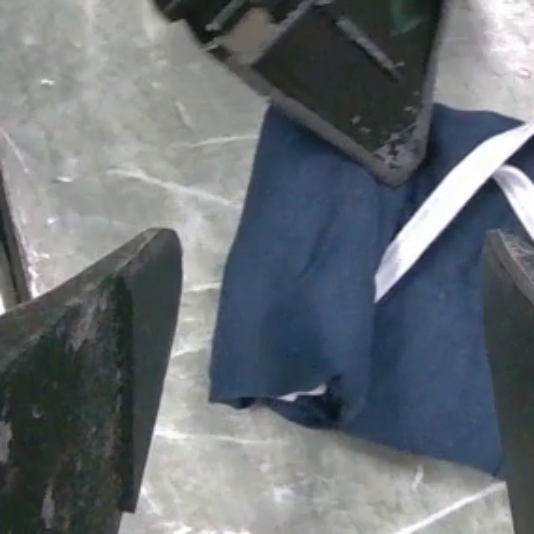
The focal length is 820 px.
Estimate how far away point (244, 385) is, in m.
0.207
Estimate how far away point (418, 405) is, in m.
0.219
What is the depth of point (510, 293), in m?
0.115
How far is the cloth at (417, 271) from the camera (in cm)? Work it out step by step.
True span ≈ 9.5 cm
Opposite edges: (373, 441), (459, 111)
Span in the image = √((459 − 373)² + (441 − 111)²) = 341 px
Depth = focal length × true span ÷ span in the image = 820 × 9.5 ÷ 341 = 22.8 cm
